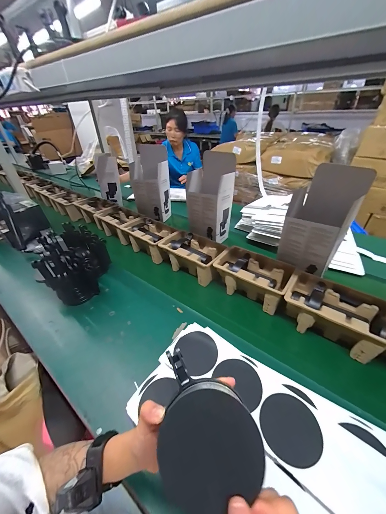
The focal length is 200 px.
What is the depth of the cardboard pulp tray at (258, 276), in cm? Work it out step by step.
Endpoints: (216, 259), (285, 293)
Actual span ≈ 24.7 cm
Apparent span = sqrt((285 - 216)^2 + (293 - 259)^2) = 77 px
Depth = focal length * actual span / apparent span = 200 * 24.7 / 77 = 64.2 cm
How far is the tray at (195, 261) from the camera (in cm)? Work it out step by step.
Endpoints: (157, 243), (213, 267)
Actual span ≈ 22.6 cm
Apparent span = sqrt((213 - 157)^2 + (267 - 243)^2) = 61 px
Depth = focal length * actual span / apparent span = 200 * 22.6 / 61 = 74.1 cm
